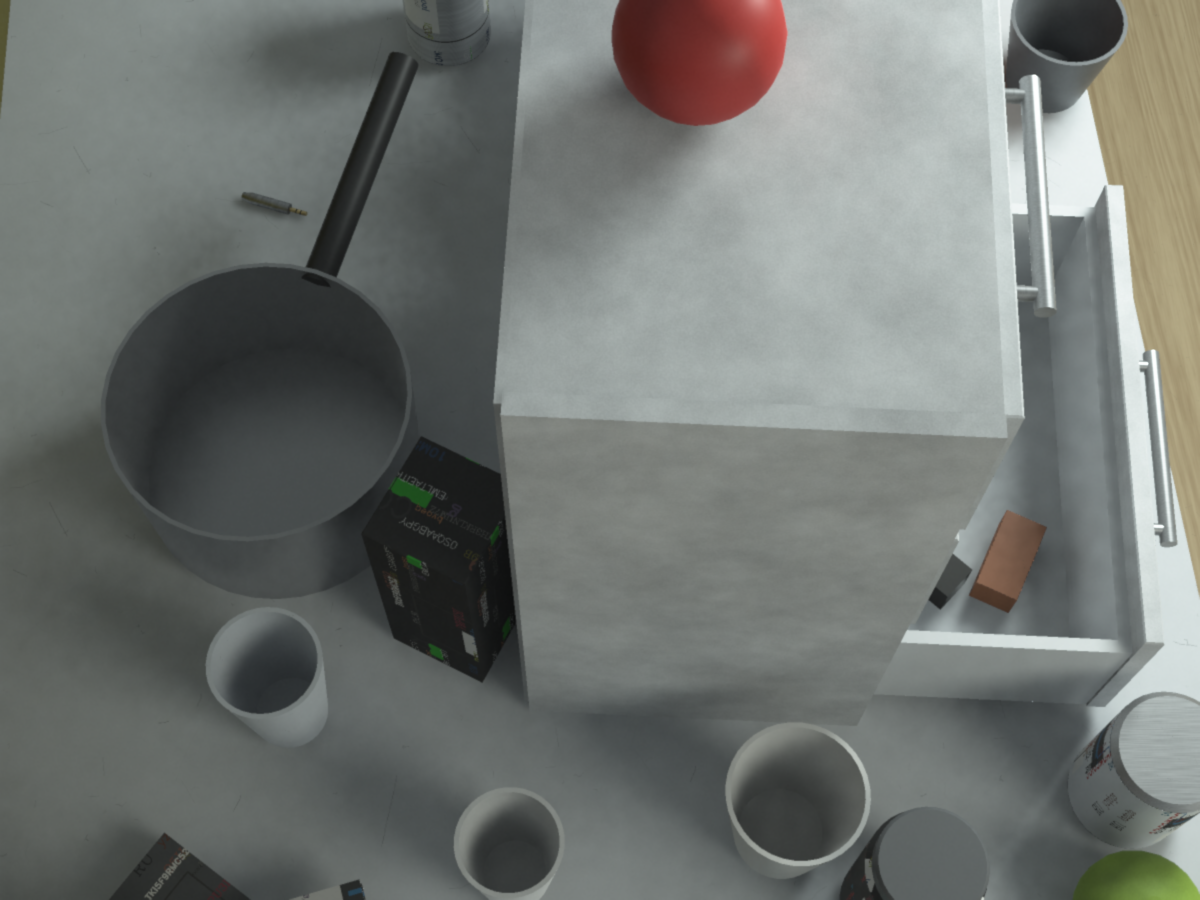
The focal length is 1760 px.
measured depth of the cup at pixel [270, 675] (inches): 45.6
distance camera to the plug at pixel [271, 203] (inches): 51.9
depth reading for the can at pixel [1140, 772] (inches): 41.0
